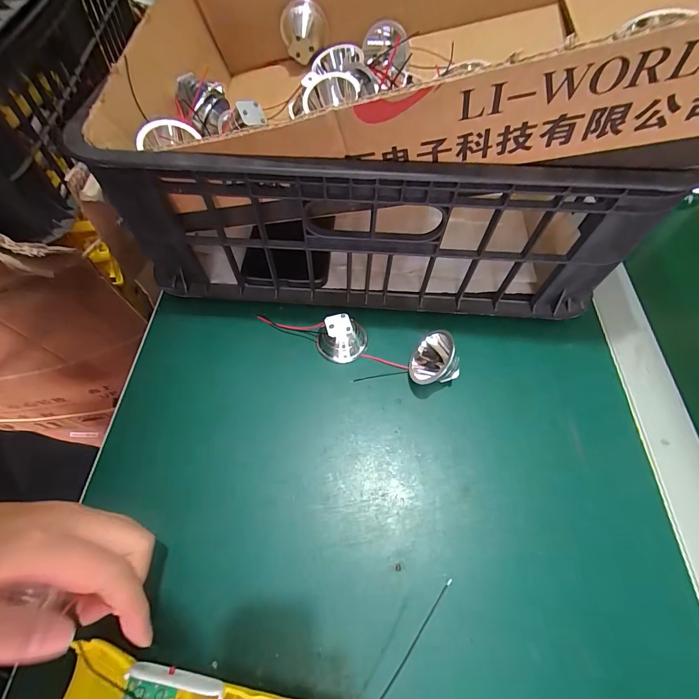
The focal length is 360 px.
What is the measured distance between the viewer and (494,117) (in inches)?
7.34

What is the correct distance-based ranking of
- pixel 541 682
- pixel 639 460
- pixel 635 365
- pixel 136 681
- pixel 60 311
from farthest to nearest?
pixel 60 311
pixel 635 365
pixel 639 460
pixel 541 682
pixel 136 681

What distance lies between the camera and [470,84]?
0.559 ft

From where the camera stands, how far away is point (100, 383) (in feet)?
1.90

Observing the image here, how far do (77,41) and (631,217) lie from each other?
23.59 inches

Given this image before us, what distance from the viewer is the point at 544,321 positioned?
1.033ft

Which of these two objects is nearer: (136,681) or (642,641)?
(136,681)

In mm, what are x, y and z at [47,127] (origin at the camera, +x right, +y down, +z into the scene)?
(-304, -223, 351)

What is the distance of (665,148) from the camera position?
0.653ft

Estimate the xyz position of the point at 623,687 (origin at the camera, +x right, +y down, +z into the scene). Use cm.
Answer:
(15.5, 19.2, 20.6)

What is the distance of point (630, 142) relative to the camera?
0.20m

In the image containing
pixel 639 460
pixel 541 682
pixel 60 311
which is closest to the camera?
pixel 541 682

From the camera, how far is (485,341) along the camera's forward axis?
31.1 centimetres

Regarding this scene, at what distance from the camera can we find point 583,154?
205 millimetres

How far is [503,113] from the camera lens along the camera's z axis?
18.4cm

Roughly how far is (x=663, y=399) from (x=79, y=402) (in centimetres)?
78.9

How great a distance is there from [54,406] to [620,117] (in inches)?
31.23

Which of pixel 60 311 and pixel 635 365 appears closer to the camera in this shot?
pixel 635 365

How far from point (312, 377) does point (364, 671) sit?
0.626ft

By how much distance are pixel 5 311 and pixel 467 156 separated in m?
0.49

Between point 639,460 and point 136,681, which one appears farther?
point 639,460

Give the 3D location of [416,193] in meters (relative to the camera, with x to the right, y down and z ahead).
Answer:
(0.042, -0.098, 0.225)

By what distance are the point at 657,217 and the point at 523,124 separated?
4.68 inches
